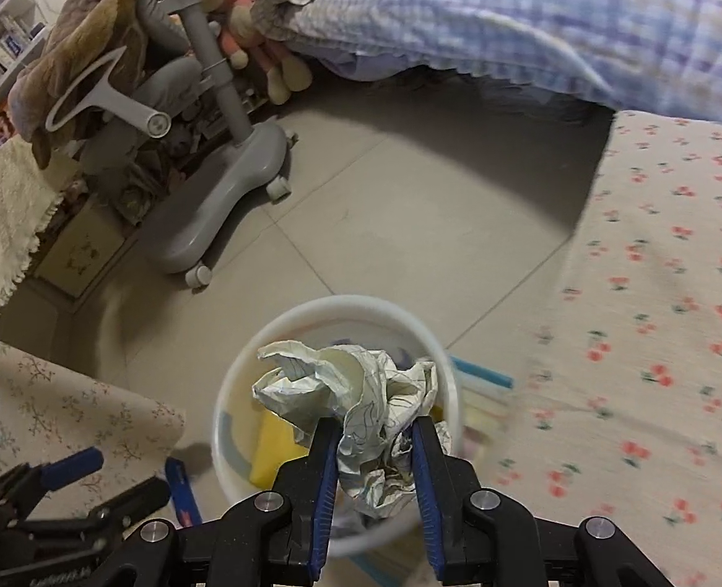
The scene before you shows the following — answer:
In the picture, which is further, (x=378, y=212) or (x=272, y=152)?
(x=272, y=152)

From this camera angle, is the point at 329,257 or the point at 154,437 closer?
the point at 154,437

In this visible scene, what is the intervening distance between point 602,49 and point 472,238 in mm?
409

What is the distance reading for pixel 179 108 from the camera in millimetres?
815

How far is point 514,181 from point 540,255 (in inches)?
7.87

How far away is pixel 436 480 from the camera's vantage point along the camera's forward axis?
3.19 inches

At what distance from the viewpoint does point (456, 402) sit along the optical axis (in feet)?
0.708

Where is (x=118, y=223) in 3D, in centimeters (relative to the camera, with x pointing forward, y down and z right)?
(136.4, -32.1, -102.0)

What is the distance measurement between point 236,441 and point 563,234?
0.595 meters

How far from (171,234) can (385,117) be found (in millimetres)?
701

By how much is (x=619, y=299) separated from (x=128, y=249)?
5.312 feet

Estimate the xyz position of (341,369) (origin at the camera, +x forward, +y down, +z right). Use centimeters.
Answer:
(11.8, 2.4, -0.6)

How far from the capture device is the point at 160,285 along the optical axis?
41.79 inches

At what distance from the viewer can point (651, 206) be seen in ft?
0.703

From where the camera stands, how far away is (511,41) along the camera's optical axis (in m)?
0.450

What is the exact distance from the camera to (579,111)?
71.1cm

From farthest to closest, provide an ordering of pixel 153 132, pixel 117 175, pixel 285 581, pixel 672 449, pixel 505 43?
pixel 117 175 → pixel 153 132 → pixel 505 43 → pixel 672 449 → pixel 285 581

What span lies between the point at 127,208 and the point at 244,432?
4.722 ft

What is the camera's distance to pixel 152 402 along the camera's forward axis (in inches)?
20.37

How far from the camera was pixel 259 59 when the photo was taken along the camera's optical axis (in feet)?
3.974

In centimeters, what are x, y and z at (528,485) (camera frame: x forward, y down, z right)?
(16.1, 9.5, 8.4)

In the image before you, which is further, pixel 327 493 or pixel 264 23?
pixel 264 23

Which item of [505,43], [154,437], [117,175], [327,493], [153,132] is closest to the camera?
[327,493]
